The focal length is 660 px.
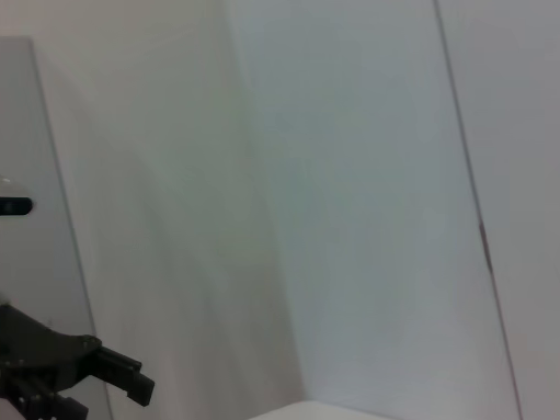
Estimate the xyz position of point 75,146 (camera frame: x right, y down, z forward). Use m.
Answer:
(-0.567, -0.176, 1.837)

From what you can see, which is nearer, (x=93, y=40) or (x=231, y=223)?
(x=231, y=223)

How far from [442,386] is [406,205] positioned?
197 mm

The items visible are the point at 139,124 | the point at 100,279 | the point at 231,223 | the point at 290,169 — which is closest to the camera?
the point at 290,169

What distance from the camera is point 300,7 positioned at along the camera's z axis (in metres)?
0.824

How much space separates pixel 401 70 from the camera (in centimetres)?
69.4

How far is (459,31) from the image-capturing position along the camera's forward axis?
0.623 metres

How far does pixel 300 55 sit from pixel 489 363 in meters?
0.429

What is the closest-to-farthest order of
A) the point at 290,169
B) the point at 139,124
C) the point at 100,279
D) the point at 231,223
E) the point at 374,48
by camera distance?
1. the point at 374,48
2. the point at 290,169
3. the point at 231,223
4. the point at 139,124
5. the point at 100,279

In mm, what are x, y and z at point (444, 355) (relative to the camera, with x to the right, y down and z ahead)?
(173, 154, 705)

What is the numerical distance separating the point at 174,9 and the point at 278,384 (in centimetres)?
74.5

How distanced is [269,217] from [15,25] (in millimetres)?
1477

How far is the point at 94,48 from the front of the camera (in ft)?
5.375

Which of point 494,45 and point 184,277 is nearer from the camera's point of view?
point 494,45

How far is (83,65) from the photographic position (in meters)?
1.707

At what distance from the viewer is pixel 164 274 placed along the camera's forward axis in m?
1.508

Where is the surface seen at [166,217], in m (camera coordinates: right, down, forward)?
(-0.252, 0.017, 1.464)

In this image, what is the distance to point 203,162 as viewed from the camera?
130.1 cm

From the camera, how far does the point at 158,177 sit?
1.467 m

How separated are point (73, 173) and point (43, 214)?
14.9cm

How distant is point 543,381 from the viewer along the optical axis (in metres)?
0.606

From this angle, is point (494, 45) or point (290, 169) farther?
point (290, 169)

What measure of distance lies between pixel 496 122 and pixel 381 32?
0.176 meters
